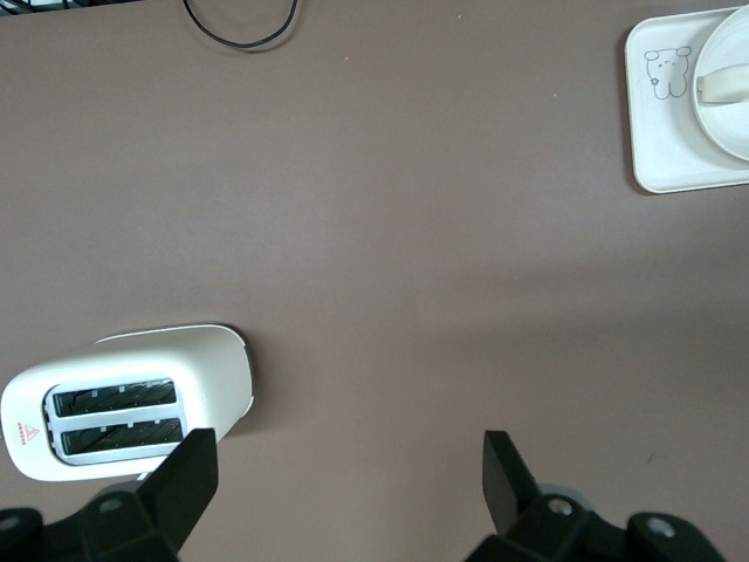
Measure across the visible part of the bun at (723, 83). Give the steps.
Physical span ≈ 4.3 cm
Edge pixels: (723, 68), (723, 103)
Span in pixels = 103 - 68 = 35 px
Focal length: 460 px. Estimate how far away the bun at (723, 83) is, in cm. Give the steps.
Depth = focal length * physical span / span in pixels = 460 * 4.3 / 35 = 56.5 cm
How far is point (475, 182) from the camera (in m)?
0.599
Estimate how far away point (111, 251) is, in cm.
61.1
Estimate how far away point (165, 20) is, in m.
0.586
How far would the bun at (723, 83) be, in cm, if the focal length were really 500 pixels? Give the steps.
Depth = focal length * physical span / span in pixels = 500 * 4.3 / 35 = 61.4 cm
